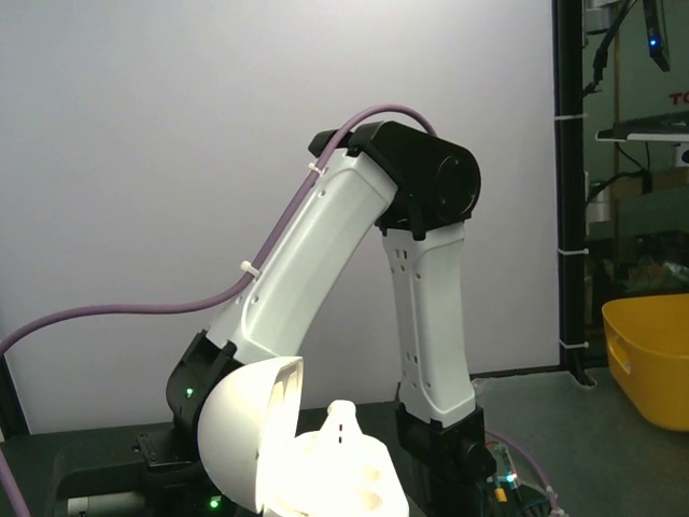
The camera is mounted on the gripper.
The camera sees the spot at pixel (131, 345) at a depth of 81.2 centimetres.
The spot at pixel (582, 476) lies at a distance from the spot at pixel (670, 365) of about 17.3 centimetres.
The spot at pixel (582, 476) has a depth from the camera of 55.5 centimetres.
